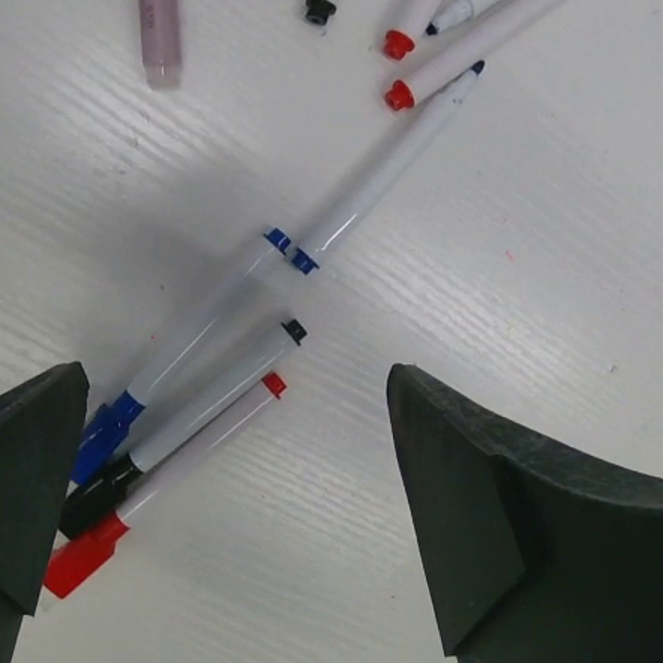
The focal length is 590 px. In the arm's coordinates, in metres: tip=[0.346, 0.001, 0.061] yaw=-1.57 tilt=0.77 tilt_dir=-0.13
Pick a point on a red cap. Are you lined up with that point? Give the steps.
Red cap: at (83, 554)
Where the gripper would land if lowered straight down: (225, 343)
Gap right in the picture ~ -0.049 m
Gap up in the picture ~ -0.070 m
Picture right, in the arm's axes = (cos(yaw), sin(yaw)) = (cos(-1.57), sin(-1.57)) = (0.001, -1.000)
Picture up, in the arm's axes = (-sin(yaw), cos(yaw)) = (1.000, 0.001)
Move = gap right * picture right + gap up * picture up = -0.049 * (0.001, -1.000) + (-0.070) * (1.000, 0.001) = (-0.070, 0.049) m
New position = tip + move = (0.346, 0.001) + (-0.070, 0.049) = (0.276, 0.050) m
Distance to move = sqrt((-0.070)**2 + 0.049**2) = 0.085 m
Lined up (within 0.02 m)? 0.085 >= 0.02, so no
